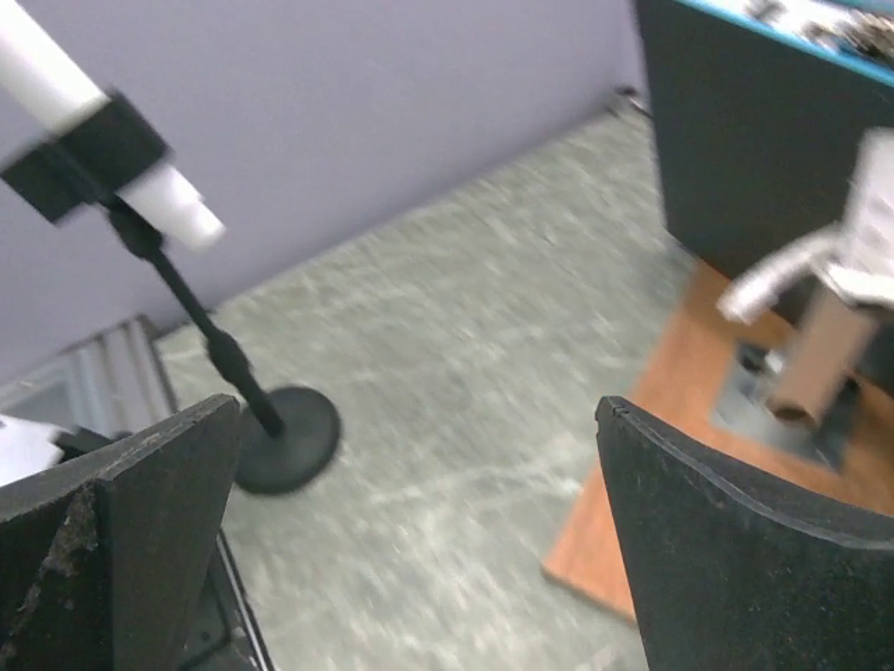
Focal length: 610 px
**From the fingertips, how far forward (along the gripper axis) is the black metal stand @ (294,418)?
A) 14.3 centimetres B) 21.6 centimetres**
B

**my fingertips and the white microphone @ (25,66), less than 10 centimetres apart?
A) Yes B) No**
B

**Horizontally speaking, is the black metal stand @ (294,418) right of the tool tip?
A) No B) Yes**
A

